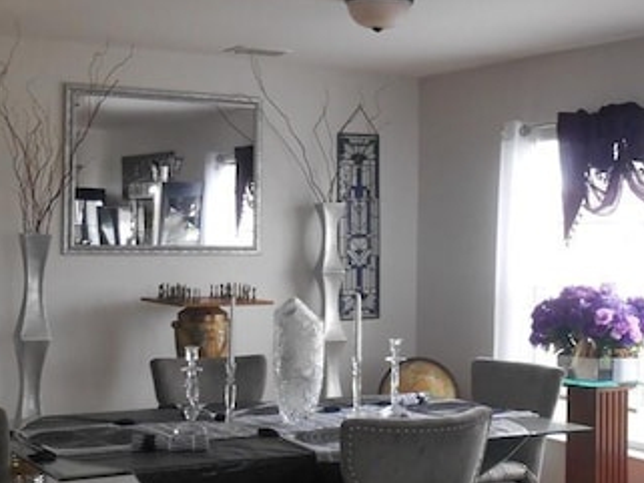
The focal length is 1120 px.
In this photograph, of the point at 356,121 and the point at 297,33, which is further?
the point at 356,121

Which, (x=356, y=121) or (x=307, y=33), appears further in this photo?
(x=356, y=121)

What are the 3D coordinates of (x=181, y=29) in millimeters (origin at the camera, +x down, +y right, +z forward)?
(-979, -645, 5154)

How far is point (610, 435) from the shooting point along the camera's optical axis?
492cm

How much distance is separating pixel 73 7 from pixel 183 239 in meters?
1.61

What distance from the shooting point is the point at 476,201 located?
622 centimetres

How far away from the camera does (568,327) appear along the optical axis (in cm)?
493

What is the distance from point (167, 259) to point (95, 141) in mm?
731

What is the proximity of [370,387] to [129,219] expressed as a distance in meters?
1.80

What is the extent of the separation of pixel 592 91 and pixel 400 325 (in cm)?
189

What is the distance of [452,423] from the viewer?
10.6 feet

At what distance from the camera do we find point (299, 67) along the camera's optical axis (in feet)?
20.3

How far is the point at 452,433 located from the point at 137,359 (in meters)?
2.93

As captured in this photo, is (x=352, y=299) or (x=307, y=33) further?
(x=352, y=299)

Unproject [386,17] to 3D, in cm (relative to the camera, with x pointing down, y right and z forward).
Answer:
(-86, 25, 429)

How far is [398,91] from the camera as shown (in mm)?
6572

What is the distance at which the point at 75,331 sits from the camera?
5.65 m

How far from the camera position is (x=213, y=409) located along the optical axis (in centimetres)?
443

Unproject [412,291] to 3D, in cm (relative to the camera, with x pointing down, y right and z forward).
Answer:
(30, 54, 666)

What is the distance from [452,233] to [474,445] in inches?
125

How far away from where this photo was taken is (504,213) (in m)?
5.94
